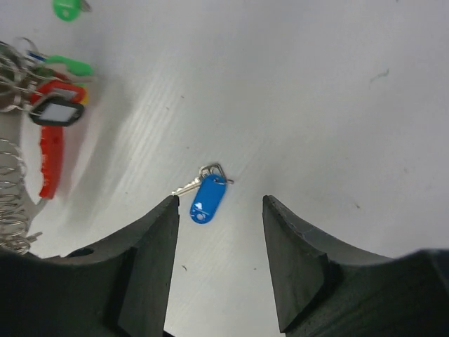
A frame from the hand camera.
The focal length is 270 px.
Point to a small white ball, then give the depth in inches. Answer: no small white ball in this image
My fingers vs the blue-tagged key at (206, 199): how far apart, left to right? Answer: 0.5 in left
